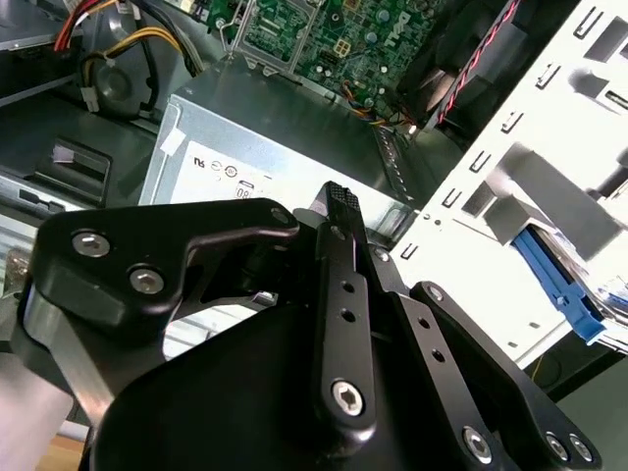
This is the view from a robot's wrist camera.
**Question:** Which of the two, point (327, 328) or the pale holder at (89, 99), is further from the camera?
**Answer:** The pale holder at (89, 99).

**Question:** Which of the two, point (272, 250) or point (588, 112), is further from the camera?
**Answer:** Point (588, 112).

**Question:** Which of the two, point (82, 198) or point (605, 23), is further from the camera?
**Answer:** Point (82, 198).

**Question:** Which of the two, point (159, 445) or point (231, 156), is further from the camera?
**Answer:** Point (231, 156).

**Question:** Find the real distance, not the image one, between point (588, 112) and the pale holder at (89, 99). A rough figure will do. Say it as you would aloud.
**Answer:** Forty-three centimetres.

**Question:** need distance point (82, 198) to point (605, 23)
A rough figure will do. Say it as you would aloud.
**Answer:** Twenty-six centimetres.

